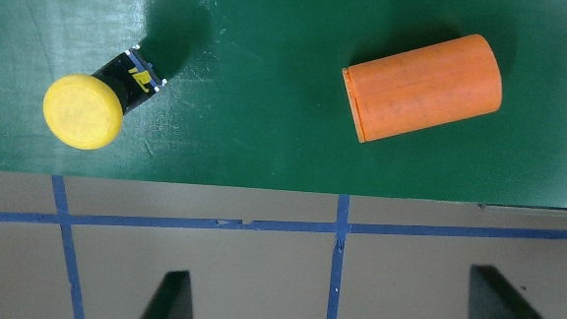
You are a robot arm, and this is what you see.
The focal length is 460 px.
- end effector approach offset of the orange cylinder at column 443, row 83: 4.2 in.
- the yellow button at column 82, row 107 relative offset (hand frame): Left by 4.6 in, then up by 2.1 in, then forward by 2.9 in.
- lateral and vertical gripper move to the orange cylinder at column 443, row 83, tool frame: Right by 2.9 in, then up by 2.5 in.
